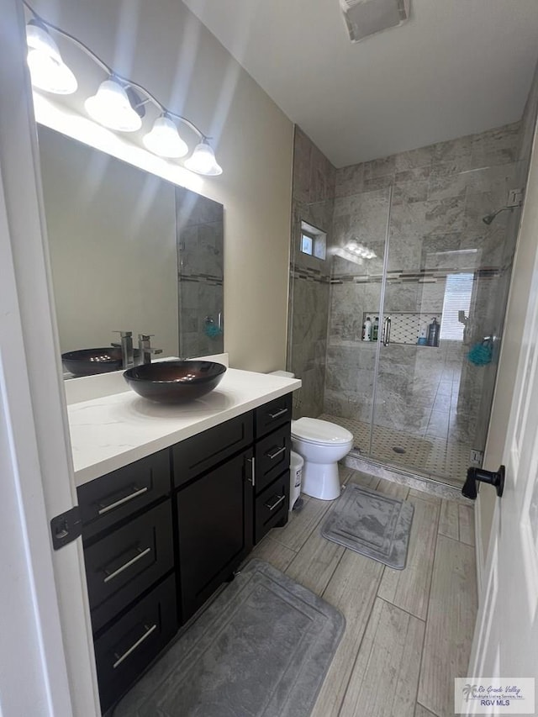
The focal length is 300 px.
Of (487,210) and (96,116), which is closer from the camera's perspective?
(96,116)

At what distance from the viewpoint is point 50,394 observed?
437 millimetres

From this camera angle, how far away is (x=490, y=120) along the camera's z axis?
218cm

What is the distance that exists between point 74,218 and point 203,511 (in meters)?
1.24

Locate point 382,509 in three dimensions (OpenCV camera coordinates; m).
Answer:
(0.75, 1.00, 1.95)

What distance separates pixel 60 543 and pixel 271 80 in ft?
8.13

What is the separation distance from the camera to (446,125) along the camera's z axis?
7.41 ft

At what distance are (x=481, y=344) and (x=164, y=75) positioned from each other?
273 cm

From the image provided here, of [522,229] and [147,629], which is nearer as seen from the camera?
[147,629]

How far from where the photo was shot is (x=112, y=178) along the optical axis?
4.12ft

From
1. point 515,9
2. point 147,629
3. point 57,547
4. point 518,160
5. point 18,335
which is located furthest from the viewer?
point 518,160

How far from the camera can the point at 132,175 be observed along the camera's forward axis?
1.32 m

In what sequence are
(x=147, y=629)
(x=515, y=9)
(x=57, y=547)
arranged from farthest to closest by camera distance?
1. (x=515, y=9)
2. (x=147, y=629)
3. (x=57, y=547)

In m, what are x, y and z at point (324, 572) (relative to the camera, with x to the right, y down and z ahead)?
(0.28, 1.06, 1.48)

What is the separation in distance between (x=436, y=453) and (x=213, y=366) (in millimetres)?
2196

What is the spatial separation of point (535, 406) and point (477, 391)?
8.04 ft

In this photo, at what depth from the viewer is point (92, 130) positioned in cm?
116

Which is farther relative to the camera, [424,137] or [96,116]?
[424,137]

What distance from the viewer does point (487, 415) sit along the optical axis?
200cm

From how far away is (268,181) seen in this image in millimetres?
2092

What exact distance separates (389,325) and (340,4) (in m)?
2.27

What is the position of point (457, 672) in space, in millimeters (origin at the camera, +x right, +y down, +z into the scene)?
(687, 1144, 1078)

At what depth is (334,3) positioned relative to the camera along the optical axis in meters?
1.39
